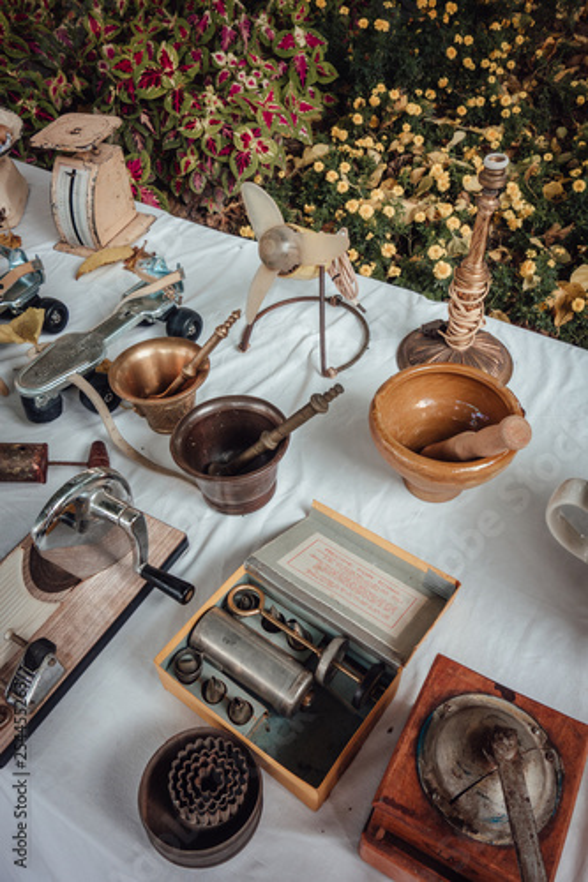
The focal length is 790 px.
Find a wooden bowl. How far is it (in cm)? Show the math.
Pixel: (438, 420)
Edge pixels: (387, 461), (500, 383)
Size in pixels = sqrt((500 - 387)^2 + (461 - 383)^2) = 137 px
Real size: about 15.7 cm
Depth = focal length * real size / size in pixels = 790 * 15.7 / 137 = 90.5 cm
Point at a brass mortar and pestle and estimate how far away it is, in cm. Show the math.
Pixel: (239, 447)
Edge pixels: (193, 475), (339, 385)
Size in pixels = sqrt((339 - 193)^2 + (475 - 385)^2) = 172 px
Real size: about 19.8 cm
Depth = focal length * real size / size in pixels = 790 * 19.8 / 172 = 90.9 cm
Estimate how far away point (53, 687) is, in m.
0.79
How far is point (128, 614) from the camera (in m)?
0.84
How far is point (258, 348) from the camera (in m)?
1.15
